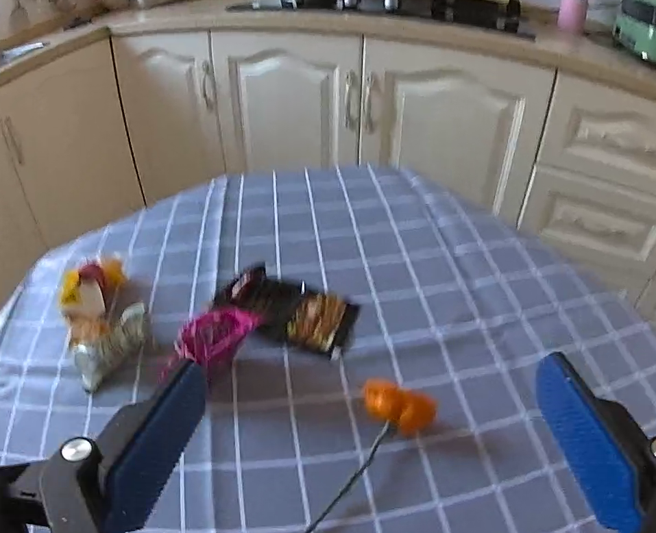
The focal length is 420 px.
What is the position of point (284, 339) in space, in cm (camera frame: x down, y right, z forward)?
(4.9, -3.0, 28.0)

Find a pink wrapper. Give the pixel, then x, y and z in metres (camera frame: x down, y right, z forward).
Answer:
(213, 338), at (0.042, -0.067, 0.239)

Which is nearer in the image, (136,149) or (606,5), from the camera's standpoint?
(606,5)

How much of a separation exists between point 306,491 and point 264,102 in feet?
3.20

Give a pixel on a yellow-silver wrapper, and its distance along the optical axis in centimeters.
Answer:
(102,320), 26.6 centimeters

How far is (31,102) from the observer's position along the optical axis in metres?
0.87

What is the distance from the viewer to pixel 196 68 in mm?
1015

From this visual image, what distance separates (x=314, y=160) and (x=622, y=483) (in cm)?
106.1

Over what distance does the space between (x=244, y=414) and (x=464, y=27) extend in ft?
2.76

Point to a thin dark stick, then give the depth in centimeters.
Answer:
(328, 512), 19.6 centimeters

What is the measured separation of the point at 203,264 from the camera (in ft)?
1.11

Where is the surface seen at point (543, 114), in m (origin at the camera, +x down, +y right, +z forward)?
(-0.314, 0.444, 0.753)

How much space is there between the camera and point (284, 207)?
1.300 feet

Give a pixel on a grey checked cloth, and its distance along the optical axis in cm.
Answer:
(434,526), 18.6 cm

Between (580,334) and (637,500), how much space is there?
25.2 cm

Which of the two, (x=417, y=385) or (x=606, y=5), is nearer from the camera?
(x=417, y=385)

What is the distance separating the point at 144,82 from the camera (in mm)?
1110

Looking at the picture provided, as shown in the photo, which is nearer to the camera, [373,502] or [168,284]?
[373,502]

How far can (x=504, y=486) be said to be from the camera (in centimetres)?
19.8

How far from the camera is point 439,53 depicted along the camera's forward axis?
764 mm

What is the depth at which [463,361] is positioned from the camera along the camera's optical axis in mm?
264

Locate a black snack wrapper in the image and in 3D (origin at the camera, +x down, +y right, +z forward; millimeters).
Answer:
(297, 314), at (33, -21, 291)
